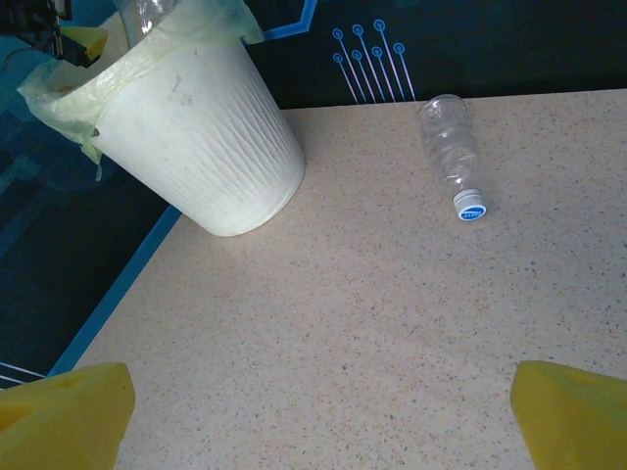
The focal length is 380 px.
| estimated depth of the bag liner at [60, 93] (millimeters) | 413 |
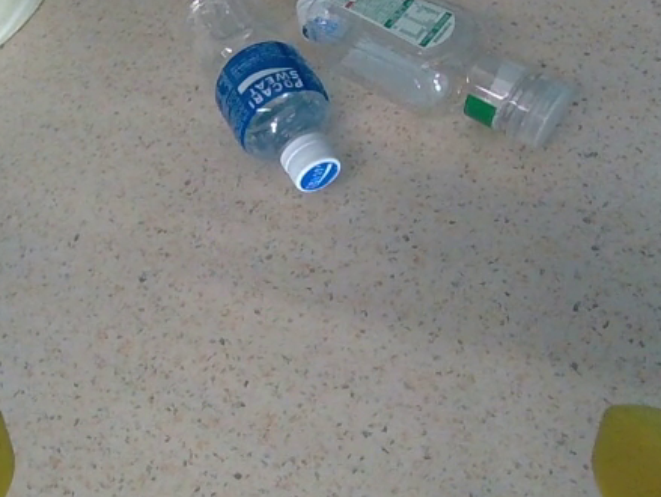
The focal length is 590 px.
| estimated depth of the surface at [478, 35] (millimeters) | 347 |
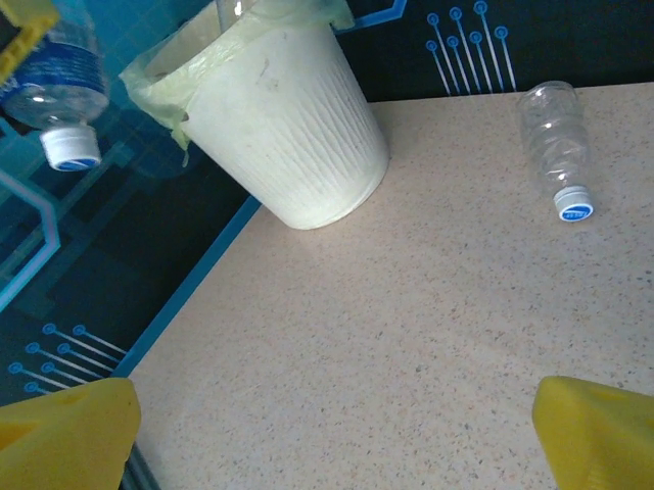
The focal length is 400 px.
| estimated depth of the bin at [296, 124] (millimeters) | 504 |
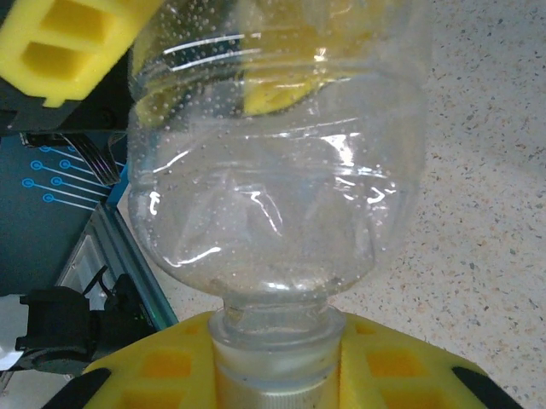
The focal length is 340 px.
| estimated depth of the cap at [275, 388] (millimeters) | 65 |
